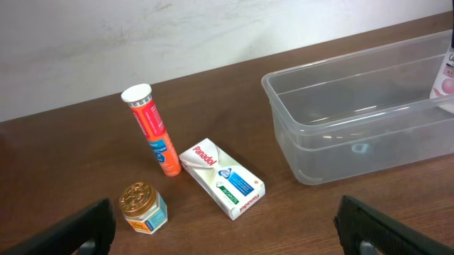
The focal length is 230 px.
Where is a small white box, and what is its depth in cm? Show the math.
Position in the image: (234, 187)
Opposite edges: (206, 189), (236, 161)
Span in the image = √((236 − 206)² + (189 − 161)²) = 41 px
Physical span ≈ 5.1 cm
Depth = focal length × physical span / span in the image = 230 × 5.1 / 41 = 28.6 cm
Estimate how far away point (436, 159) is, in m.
0.276
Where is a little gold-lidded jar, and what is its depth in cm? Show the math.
Position in the image: (142, 205)
Opposite edges: (127, 188), (159, 226)
Span in the image = √((159 − 127)² + (226 − 188)²) = 50 px
Physical span ≈ 5.7 cm
Depth = focal length × physical span / span in the image = 230 × 5.7 / 50 = 26.2 cm
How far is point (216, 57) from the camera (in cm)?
61.1
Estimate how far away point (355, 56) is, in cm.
29.9
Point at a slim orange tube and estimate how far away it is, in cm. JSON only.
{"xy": [136, 95], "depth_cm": 25.5}
